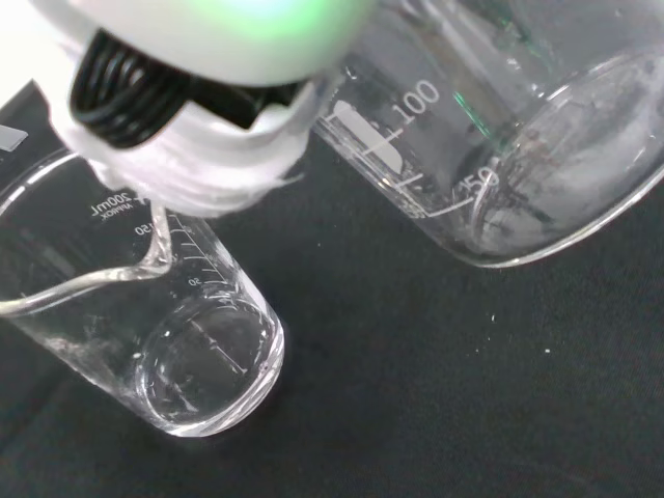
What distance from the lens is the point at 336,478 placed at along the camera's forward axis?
0.701 ft

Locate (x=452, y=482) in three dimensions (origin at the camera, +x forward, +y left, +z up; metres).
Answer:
(0.201, -0.037, -0.073)

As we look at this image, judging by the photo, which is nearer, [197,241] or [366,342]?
[197,241]

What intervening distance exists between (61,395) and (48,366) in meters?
0.02

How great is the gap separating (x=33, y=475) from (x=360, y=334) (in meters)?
0.14

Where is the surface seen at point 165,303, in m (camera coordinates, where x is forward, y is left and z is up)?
(0.203, 0.054, -0.017)

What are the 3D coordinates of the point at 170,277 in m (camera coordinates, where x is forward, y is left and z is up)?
(0.199, 0.051, -0.009)

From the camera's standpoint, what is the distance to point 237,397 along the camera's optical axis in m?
0.24

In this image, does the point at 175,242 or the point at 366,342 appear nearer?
the point at 175,242

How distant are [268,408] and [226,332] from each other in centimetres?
3.6

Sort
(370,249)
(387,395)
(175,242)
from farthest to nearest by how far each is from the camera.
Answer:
1. (370,249)
2. (387,395)
3. (175,242)

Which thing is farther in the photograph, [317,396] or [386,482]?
[317,396]

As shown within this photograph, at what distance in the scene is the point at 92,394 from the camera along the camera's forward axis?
0.891 ft

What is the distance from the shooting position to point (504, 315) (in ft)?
0.76

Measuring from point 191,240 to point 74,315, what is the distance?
0.132ft

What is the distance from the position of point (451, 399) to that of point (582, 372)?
4.4 cm

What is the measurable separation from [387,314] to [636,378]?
8.9cm

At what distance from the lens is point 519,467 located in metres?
0.20

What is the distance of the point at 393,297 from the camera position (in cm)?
25.4

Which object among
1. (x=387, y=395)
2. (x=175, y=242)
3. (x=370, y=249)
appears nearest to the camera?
(x=175, y=242)

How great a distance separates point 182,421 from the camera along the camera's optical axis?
23.4cm

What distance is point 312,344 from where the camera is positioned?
9.91 inches

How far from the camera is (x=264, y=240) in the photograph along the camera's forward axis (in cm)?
29.9
